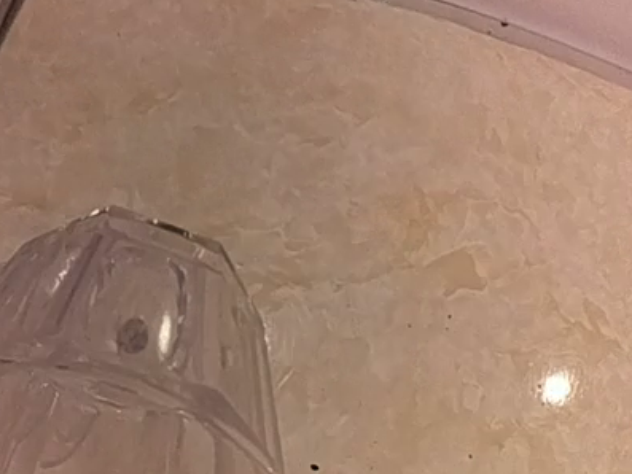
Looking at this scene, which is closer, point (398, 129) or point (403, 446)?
point (403, 446)

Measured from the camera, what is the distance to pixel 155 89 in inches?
13.62

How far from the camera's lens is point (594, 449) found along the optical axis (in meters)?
0.337

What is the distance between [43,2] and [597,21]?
1.421ft

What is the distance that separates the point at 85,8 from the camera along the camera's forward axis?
0.353 metres

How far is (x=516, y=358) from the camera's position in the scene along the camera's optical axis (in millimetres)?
343

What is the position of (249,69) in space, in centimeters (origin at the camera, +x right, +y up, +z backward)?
(-4.3, 11.2, -36.1)

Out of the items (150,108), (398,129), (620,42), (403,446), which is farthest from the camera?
(620,42)

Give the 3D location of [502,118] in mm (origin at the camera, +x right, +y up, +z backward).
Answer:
(135, 86, -387)

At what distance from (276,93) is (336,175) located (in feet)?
0.224

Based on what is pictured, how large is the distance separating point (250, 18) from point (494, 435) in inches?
12.63

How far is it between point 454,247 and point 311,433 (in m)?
0.147

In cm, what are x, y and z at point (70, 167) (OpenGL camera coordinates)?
(-15.1, 4.4, -32.4)

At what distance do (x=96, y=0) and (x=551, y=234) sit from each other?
0.359 meters

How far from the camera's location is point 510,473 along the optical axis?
1.060 ft

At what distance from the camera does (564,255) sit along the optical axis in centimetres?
36.8

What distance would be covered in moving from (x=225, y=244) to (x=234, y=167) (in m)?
0.049

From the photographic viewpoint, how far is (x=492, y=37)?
1.333ft

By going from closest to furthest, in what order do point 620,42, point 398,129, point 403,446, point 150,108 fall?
point 403,446 → point 150,108 → point 398,129 → point 620,42

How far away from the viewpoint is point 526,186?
1.233ft

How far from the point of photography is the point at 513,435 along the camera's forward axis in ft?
1.082

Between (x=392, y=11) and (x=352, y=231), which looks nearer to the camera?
(x=352, y=231)

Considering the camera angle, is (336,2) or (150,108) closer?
(150,108)
